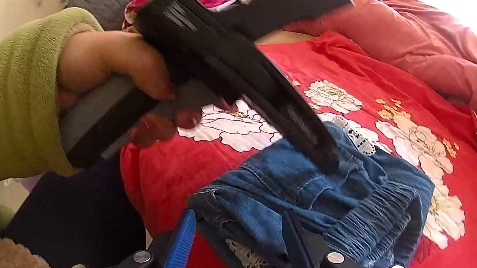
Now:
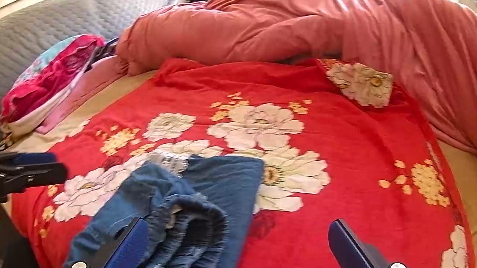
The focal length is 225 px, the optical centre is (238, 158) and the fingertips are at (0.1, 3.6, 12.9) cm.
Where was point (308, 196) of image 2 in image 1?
[451, 240]
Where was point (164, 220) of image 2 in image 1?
[400, 211]
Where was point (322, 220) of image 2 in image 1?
out of view
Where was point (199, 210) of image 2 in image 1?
[413, 214]
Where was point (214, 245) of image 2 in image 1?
[401, 255]
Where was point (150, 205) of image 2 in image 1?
[358, 179]
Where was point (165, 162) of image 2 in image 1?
[352, 136]
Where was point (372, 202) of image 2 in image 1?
out of view
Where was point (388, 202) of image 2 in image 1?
out of view
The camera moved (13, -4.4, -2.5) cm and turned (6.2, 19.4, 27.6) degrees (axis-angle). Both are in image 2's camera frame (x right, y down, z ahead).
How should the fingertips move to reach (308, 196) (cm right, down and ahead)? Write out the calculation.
In image 1: (451, 240)
Lens distortion: too large to triangulate
Depth ~ 26.9 cm
Right of the camera ~ 8.8 cm
Down from the camera ~ 4.7 cm
Offset = (right, down, depth) - fingertips = (8.8, 4.7, 26.9) - (0.1, 3.6, 12.9) = (8.7, 1.1, 14.0) cm
Between the fingers? no
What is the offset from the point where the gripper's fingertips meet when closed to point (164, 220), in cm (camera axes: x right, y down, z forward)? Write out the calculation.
In image 1: (400, 211)
Lens distortion: too large to triangulate
Depth ~ 18.2 cm
Right of the camera ~ -6.4 cm
Down from the camera ~ 5.4 cm
Offset = (right, down, depth) - fingertips = (-6.4, 5.4, 18.2) - (0.1, 3.6, 12.9) = (-6.5, 1.8, 5.3) cm
Between the fingers? no
